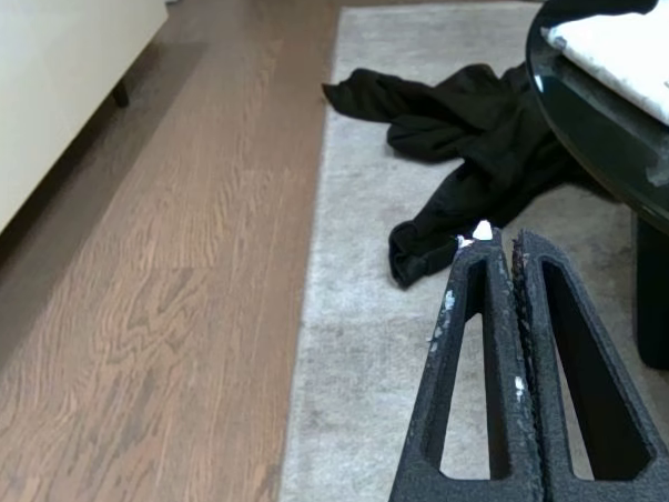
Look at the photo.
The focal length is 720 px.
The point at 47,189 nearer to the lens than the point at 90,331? no
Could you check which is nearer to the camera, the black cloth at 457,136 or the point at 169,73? the black cloth at 457,136
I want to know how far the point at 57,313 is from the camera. 1.16 m
